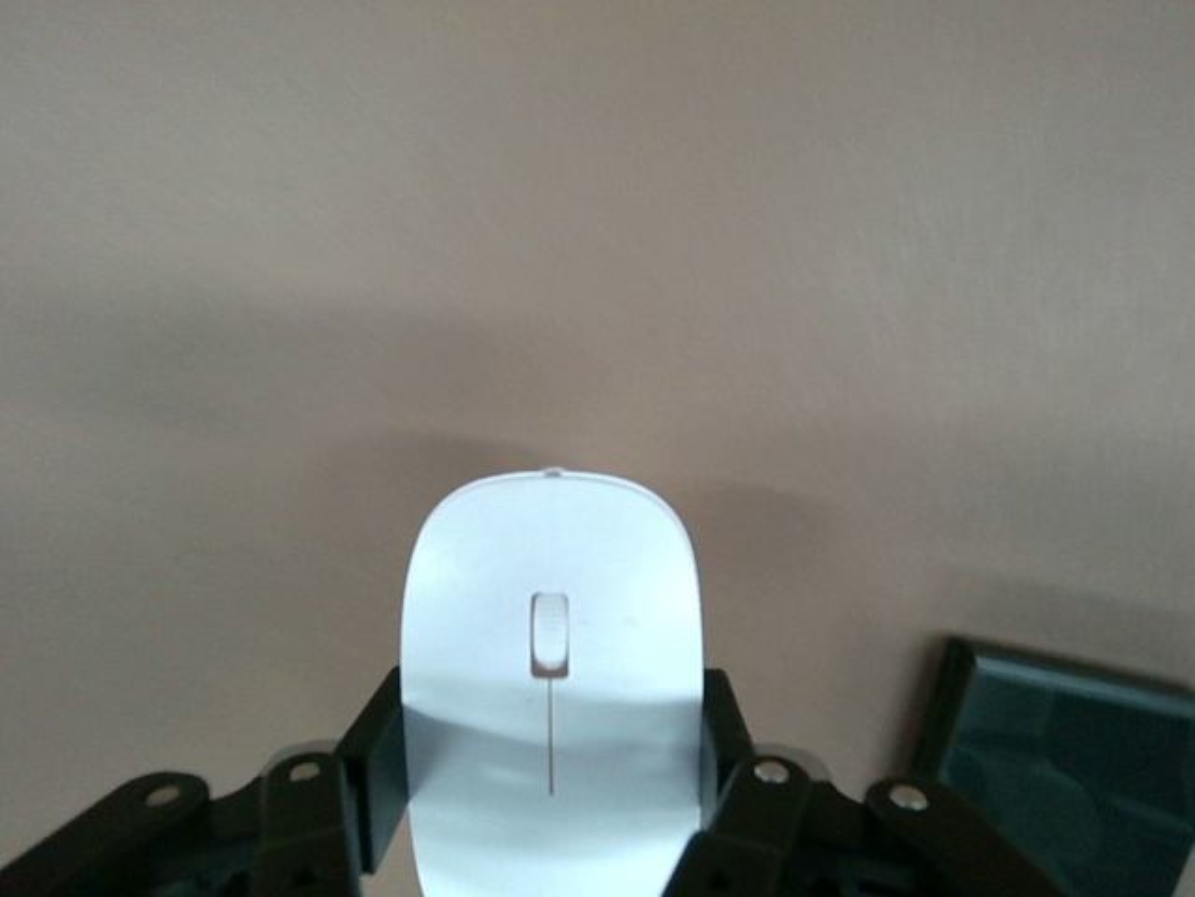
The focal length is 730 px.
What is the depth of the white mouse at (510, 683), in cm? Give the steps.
Physical size ≈ 5.6 cm
Opposite edges: (402, 683), (701, 683)
Size in the image = 701 − 402 = 299 px
Distance from the camera = focal length × physical size ÷ size in the image = 730 × 5.6 ÷ 299 = 13.7 cm
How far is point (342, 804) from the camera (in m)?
0.104
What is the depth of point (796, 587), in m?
0.192
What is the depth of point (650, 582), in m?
0.133
